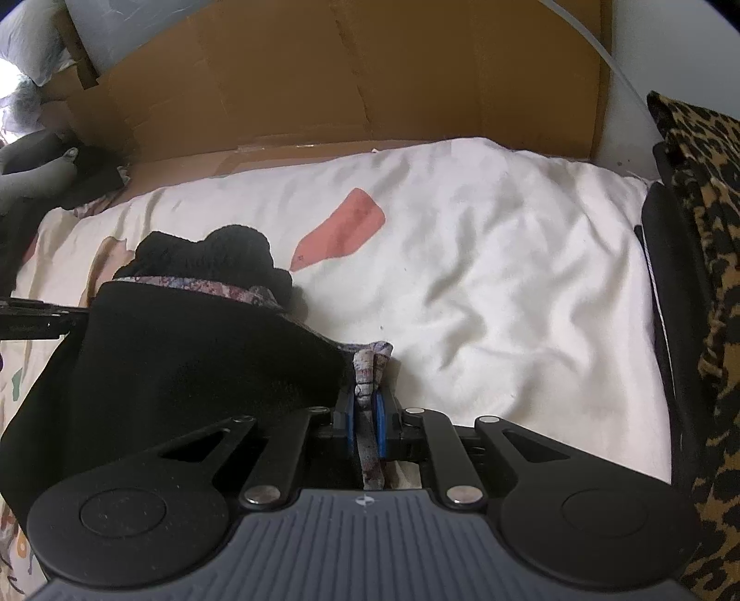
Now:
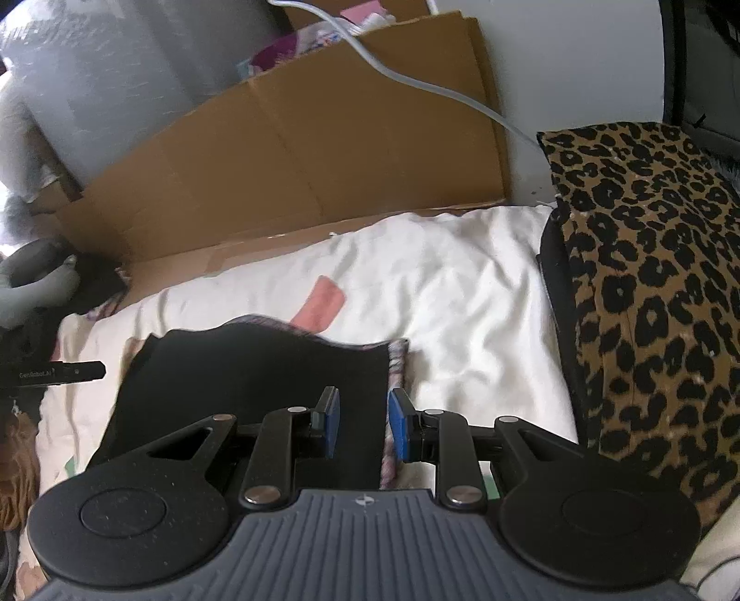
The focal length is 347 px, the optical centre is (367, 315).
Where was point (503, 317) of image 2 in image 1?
[598, 287]
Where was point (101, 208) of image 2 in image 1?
[115, 97]
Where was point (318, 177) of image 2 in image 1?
[374, 80]
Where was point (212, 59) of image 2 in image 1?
out of view
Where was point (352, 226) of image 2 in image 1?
[406, 144]
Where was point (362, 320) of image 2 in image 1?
[406, 251]
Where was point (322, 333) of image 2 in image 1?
[346, 258]
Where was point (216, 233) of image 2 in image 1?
[235, 134]
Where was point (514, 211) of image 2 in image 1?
[604, 173]
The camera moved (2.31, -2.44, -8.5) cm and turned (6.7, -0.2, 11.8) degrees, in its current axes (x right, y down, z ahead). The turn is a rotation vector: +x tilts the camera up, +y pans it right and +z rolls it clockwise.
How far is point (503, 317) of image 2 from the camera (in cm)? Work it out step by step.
Same point in image 1: (598, 287)
Lens distortion: too large to triangulate
Estimated depth ≈ 24.9 cm
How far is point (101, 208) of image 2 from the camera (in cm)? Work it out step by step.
Same point in image 1: (115, 97)
Lens distortion: too large to triangulate
Estimated depth ≈ 51.8 cm
